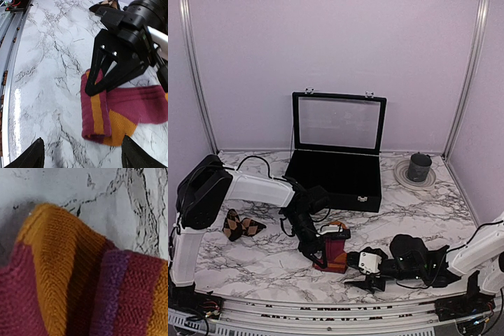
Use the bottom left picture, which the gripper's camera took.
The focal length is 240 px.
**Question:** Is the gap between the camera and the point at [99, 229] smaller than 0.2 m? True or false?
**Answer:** True

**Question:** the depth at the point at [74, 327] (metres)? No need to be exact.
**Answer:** 0.08 m

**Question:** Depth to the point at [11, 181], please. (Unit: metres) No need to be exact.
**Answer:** 0.08 m

